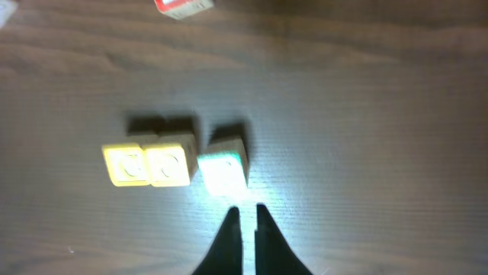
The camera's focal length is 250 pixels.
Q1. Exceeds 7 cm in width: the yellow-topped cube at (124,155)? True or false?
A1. false

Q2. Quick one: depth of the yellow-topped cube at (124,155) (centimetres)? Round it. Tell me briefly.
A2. Along the camera's viewing axis, the yellow-topped cube at (124,155) is 18 cm out.

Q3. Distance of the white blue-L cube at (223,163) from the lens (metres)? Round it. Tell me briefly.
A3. In this image, the depth of the white blue-L cube at (223,163) is roughly 0.17 m.

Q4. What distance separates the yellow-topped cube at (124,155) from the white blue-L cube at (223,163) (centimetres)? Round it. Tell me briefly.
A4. The yellow-topped cube at (124,155) and the white blue-L cube at (223,163) are 7 cm apart.

